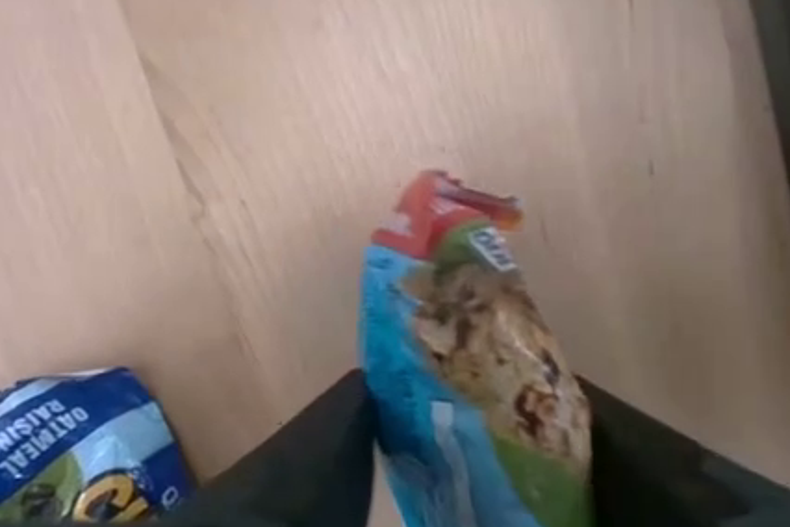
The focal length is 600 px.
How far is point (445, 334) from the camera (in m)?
0.082
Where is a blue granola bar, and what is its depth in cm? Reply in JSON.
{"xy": [479, 442], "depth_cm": 7.8}
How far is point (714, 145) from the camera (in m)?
0.096
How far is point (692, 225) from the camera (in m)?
0.098
